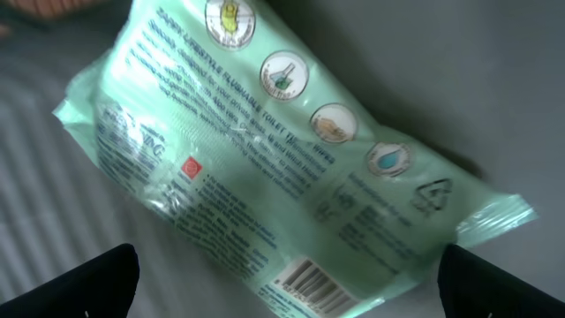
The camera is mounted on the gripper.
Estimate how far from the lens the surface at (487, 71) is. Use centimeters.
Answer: The depth of the surface at (487, 71) is 9.4 centimeters.
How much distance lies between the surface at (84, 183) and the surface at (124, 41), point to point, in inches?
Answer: Taking depth into account, the surface at (84, 183) and the surface at (124, 41) are 2.7 inches apart.
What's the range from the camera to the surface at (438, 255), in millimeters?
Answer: Seen from the camera, the surface at (438, 255) lies at a depth of 89 millimeters.
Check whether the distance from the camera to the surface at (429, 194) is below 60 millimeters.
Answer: No
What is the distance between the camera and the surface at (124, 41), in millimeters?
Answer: In camera coordinates, the surface at (124, 41) has a depth of 81 millimeters.
